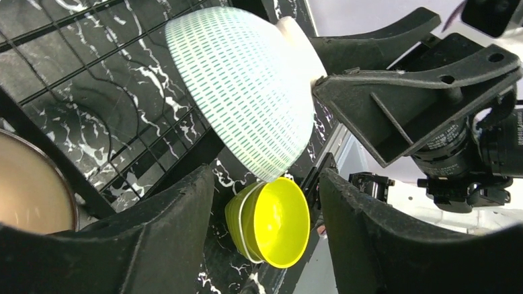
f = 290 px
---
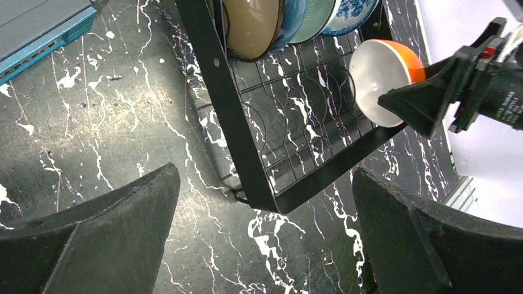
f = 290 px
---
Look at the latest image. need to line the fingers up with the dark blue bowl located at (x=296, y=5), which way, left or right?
right
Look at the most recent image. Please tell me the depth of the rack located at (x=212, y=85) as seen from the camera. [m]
0.275
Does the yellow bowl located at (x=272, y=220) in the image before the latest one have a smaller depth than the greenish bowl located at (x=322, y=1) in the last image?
no
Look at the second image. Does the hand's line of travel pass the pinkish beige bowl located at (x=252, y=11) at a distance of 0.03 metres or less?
yes
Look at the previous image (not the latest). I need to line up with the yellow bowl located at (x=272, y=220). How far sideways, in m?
right by 0.006
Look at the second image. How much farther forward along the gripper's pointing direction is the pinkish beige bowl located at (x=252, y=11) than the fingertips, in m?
0.144
